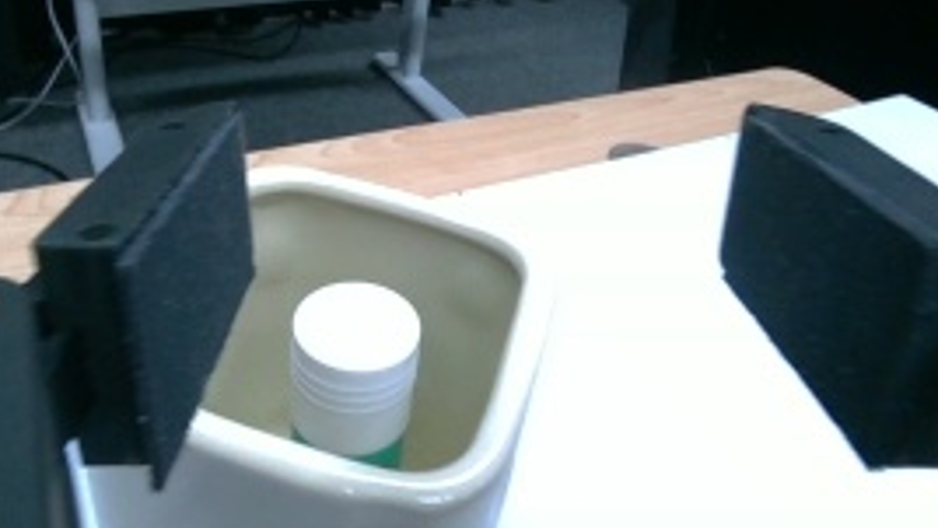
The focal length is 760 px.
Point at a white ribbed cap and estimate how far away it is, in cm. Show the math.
Location: (351, 354)
Opposite edges: (291, 356), (415, 381)
Apparent span = √((415 − 291)² + (381 − 356)²) = 126 px
Physical span ≈ 2.5 cm
Distance from the camera = focal length × physical span / apparent span = 760 × 2.5 / 126 = 15.1 cm
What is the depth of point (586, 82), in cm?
205.4
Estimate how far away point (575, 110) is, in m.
0.527
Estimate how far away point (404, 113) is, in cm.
180.6
